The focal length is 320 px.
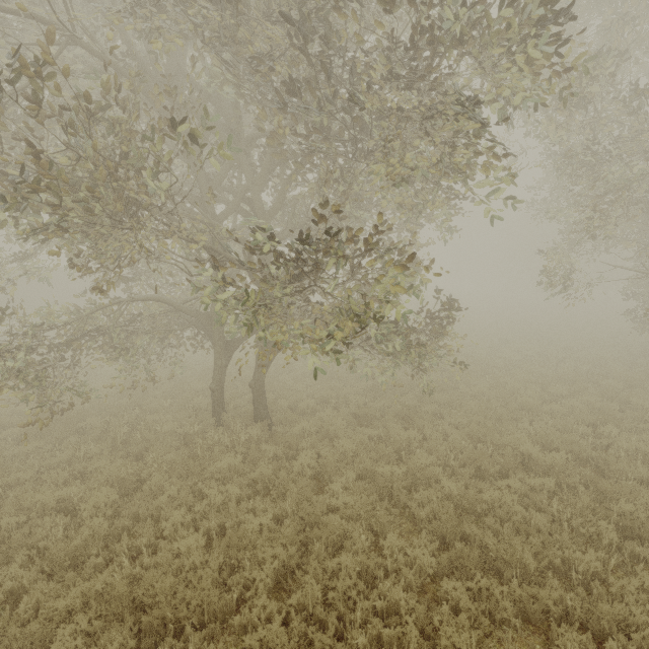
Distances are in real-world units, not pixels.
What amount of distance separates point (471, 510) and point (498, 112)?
7001 mm

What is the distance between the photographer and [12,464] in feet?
26.8

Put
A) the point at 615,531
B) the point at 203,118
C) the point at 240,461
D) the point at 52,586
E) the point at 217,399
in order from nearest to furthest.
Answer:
the point at 203,118
the point at 52,586
the point at 615,531
the point at 240,461
the point at 217,399

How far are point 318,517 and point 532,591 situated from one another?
3448 millimetres

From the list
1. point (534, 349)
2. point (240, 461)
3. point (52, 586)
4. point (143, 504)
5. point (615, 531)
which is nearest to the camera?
point (52, 586)

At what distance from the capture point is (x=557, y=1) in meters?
4.22

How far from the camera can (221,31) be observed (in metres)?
4.89

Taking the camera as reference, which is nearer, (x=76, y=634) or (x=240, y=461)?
(x=76, y=634)

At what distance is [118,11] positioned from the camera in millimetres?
4742

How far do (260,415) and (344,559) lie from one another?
5.51m

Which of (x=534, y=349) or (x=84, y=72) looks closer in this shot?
(x=84, y=72)

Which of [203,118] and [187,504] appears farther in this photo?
[187,504]

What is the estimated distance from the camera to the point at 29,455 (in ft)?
29.1

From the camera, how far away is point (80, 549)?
5.63m

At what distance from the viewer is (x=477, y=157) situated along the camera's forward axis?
474cm

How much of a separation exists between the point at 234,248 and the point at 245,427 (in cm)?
712

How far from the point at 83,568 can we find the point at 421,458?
22.3 ft

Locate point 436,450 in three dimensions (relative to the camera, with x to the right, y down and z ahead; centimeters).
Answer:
(290, 327, 841)

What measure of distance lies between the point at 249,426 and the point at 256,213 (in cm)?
609

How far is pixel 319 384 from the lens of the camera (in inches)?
528

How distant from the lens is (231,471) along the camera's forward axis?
7.78 m

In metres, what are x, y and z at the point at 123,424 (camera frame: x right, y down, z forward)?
(-5.83, 2.89, 9.39)
